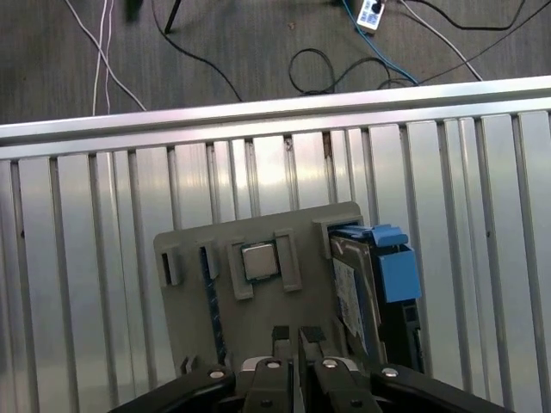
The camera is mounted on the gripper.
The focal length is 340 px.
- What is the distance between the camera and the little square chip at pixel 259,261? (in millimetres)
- Roughly 328 millimetres.
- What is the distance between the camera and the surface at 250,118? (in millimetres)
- Roughly 355 millimetres.
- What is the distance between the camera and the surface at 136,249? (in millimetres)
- Roughly 344 millimetres.
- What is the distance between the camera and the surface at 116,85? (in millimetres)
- Roughly 1199 millimetres.
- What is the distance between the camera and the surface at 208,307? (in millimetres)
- Roughly 309 millimetres.
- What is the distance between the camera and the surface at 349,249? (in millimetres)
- Roughly 234 millimetres.
